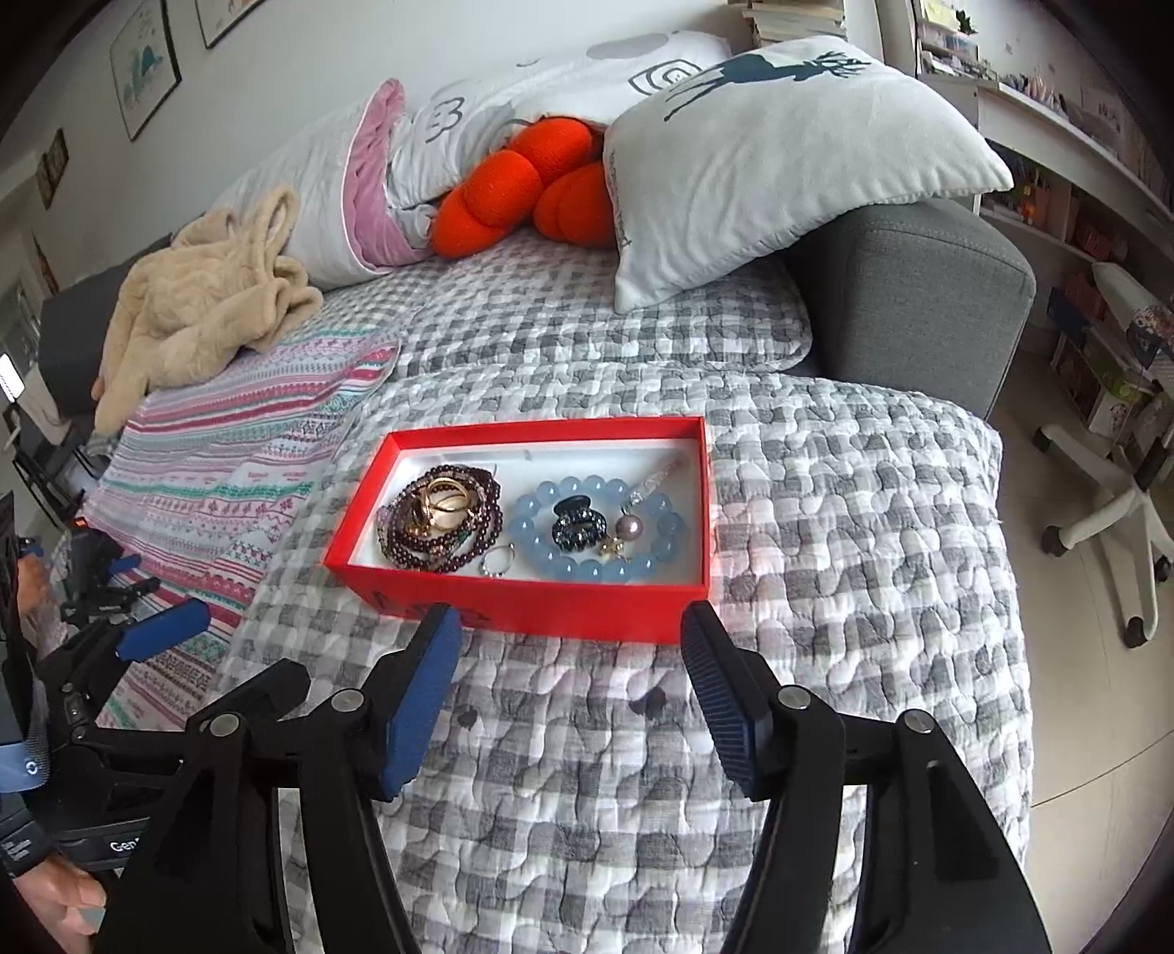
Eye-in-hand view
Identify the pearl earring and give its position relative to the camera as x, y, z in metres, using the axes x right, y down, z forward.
[0.024, 0.015, 0.194]
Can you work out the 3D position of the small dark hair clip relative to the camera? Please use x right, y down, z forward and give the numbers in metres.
[0.001, 0.013, 0.195]
